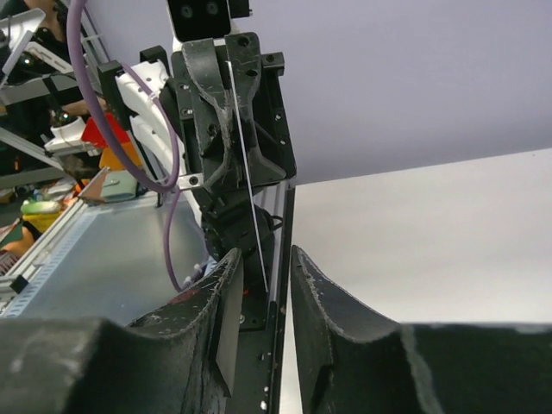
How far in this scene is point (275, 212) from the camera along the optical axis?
66.1 centimetres

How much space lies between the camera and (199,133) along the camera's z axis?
21.3cm

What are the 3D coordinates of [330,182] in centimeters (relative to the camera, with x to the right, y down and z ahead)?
(11.5, -5.7, 70.9)

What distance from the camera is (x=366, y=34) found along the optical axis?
1.977 ft

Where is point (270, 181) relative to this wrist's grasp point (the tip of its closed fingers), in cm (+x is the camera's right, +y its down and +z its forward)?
(0.0, -3.7, 5.4)

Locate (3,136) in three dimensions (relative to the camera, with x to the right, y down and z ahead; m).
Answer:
(-1.016, -0.273, 1.247)

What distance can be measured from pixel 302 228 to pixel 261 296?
0.163 m

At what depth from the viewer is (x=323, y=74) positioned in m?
0.650

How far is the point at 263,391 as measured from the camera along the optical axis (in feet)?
1.283

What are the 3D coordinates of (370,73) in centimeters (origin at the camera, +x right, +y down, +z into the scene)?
(18.1, -26.0, 64.2)

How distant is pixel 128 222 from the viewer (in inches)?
29.40

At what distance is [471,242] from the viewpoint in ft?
1.625

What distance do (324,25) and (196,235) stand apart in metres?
0.455

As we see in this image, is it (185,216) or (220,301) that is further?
(185,216)

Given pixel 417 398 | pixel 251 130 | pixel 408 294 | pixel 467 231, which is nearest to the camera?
pixel 417 398

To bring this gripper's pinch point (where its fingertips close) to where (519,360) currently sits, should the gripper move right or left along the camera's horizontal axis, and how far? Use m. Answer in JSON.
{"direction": "right", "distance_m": 0.027}

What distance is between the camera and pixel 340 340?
0.054 m

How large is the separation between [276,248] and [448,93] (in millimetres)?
451

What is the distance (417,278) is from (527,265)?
14.1 cm

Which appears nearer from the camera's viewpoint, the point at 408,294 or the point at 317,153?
the point at 408,294

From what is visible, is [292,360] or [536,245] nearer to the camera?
[292,360]

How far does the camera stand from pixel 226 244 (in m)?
0.429

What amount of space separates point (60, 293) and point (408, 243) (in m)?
0.609

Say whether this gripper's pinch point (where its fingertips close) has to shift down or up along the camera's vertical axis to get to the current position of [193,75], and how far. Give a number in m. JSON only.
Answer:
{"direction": "up", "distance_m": 0.101}

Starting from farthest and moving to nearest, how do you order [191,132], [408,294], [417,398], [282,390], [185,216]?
[185,216] > [408,294] > [282,390] > [191,132] > [417,398]

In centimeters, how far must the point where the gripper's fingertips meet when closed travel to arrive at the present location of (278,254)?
42.1
